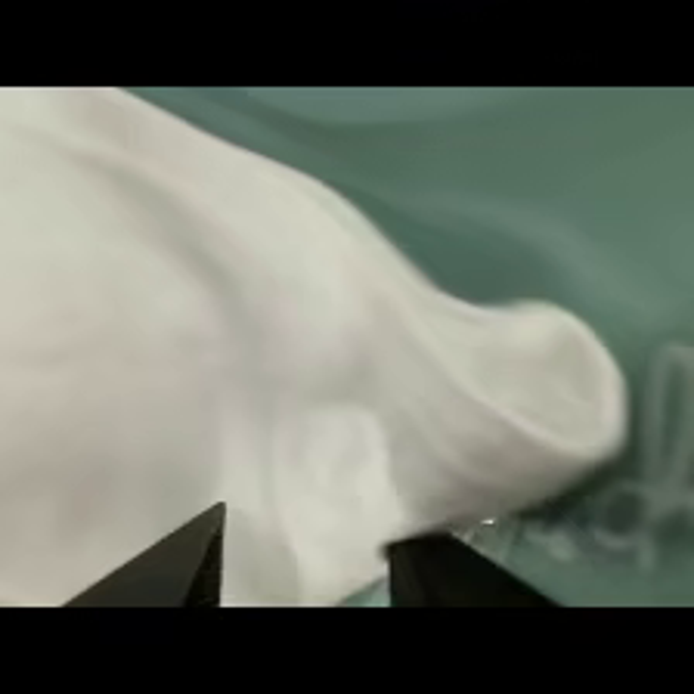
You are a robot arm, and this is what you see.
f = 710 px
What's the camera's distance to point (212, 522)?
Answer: 6.9 inches
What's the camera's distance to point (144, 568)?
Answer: 5.7 inches
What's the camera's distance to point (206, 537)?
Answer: 6.5 inches
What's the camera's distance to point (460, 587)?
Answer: 5.6 inches
